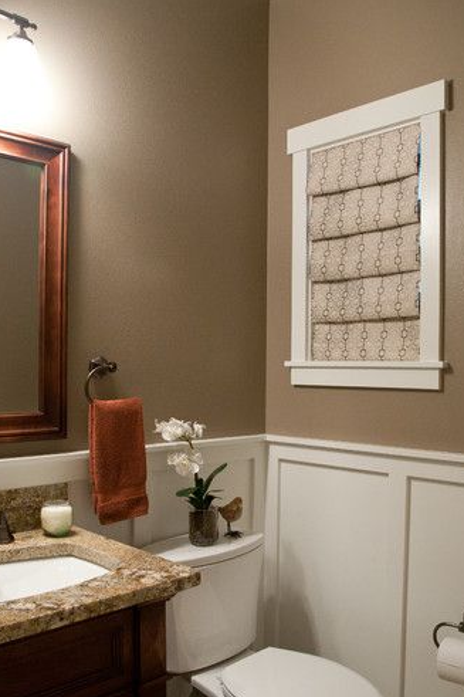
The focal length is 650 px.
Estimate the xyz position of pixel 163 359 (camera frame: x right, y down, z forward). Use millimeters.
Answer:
(-217, 37, 2075)

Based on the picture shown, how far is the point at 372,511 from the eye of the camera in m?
2.06

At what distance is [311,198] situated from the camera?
2289mm

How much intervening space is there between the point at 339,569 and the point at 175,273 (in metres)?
1.12

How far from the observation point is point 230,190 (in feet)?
7.62

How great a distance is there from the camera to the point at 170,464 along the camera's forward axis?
2.01 m

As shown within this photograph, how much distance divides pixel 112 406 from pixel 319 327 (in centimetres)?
80

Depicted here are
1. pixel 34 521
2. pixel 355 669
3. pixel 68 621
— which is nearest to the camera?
pixel 68 621

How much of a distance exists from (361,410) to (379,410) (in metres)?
0.07

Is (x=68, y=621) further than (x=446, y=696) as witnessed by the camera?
No

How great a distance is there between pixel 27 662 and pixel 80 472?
0.71 metres

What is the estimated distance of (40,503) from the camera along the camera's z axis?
1724 mm

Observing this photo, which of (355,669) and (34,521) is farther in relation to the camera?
(355,669)

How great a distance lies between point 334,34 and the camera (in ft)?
7.44

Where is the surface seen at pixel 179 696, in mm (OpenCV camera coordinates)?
(-163, 1080, 1969)

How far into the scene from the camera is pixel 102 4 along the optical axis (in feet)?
6.47

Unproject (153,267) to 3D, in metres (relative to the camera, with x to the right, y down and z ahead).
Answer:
(-0.24, -0.25, 2.06)

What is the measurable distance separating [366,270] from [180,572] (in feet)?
3.85

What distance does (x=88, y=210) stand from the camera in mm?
1899

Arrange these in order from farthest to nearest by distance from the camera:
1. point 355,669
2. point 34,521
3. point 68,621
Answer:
point 355,669
point 34,521
point 68,621

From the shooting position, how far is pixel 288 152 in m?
2.37

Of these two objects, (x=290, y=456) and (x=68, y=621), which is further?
(x=290, y=456)

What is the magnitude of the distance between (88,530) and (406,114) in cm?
157
